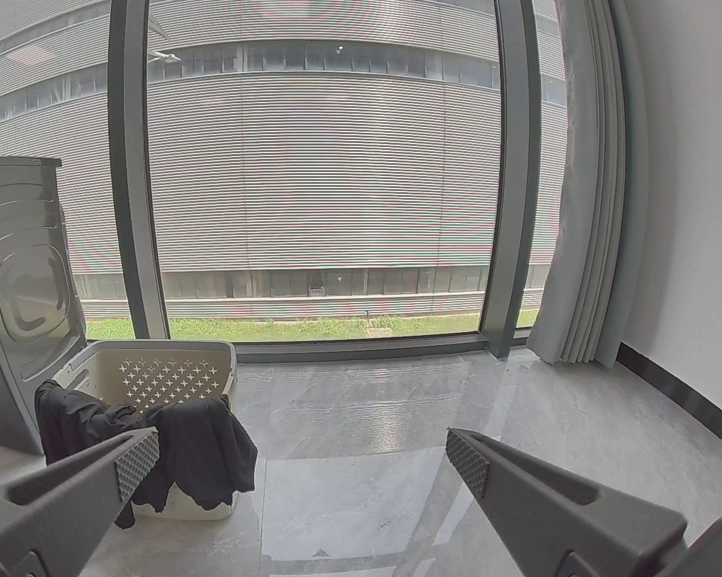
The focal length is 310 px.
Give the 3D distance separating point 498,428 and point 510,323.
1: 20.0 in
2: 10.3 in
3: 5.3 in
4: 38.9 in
1
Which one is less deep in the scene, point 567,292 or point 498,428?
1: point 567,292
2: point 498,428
2
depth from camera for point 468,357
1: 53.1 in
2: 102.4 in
1
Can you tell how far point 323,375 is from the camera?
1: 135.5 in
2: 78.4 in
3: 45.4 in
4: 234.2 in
3
